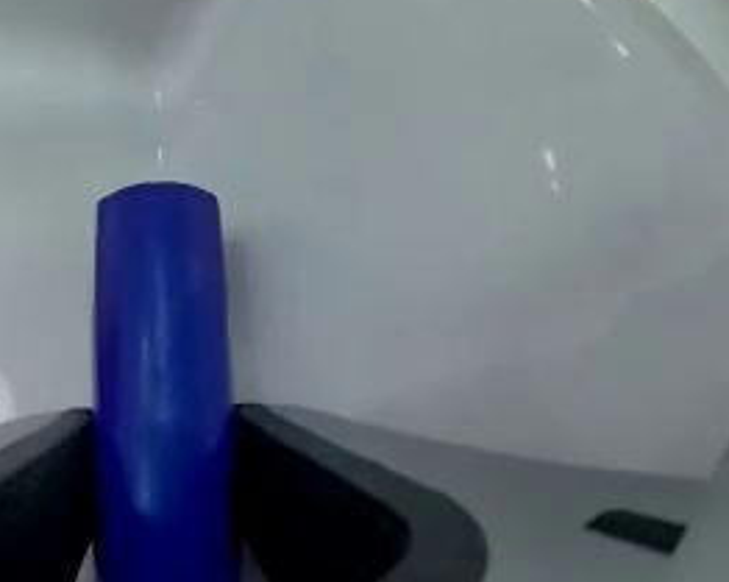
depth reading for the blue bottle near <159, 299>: 8.7 centimeters
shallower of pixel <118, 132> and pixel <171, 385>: Pixel <171, 385>
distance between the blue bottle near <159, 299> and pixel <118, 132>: 9.5 centimeters
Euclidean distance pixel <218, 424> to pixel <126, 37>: 15.4 centimeters
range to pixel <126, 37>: 13.3 centimeters
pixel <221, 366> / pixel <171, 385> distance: 1.3 centimeters
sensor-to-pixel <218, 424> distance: 9.0 centimeters
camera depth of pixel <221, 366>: 9.5 centimeters
